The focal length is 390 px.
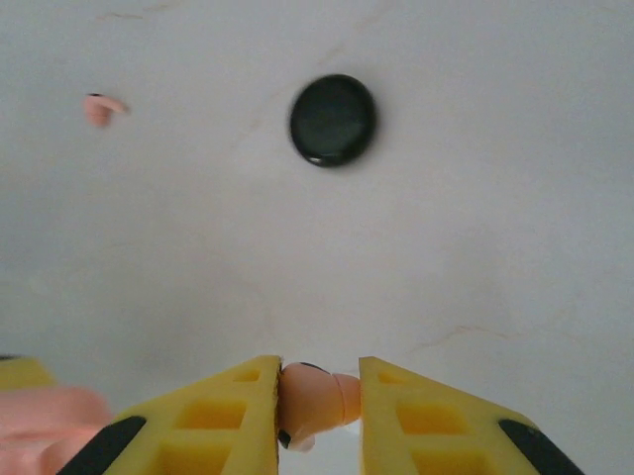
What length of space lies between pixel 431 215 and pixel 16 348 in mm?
335

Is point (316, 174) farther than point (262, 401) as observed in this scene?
Yes

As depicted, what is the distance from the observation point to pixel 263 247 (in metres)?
0.23

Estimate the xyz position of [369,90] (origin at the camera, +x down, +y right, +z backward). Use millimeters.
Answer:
(-81, 30, -214)

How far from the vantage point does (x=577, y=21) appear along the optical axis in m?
0.18

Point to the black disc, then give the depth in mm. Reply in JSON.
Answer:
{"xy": [335, 121], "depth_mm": 202}

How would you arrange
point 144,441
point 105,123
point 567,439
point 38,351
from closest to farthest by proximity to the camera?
1. point 144,441
2. point 567,439
3. point 105,123
4. point 38,351

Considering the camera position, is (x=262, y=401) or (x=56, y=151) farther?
(x=56, y=151)

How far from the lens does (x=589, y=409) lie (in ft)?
0.58

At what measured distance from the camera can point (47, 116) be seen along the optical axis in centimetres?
30.2

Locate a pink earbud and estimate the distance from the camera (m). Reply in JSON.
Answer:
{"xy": [311, 402], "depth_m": 0.084}

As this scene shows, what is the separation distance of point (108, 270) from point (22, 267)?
0.305ft

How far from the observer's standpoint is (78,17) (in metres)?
0.29

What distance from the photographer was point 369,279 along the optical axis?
0.696 ft

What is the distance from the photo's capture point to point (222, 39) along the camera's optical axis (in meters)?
0.25

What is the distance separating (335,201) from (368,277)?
4.6 centimetres

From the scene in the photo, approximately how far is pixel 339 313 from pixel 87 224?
0.20 metres

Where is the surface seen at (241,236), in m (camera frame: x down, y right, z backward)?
(-0.001, -0.045, -0.240)

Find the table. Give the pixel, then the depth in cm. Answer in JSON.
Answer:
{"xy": [495, 247], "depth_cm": 19.1}

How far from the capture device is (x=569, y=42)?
181mm
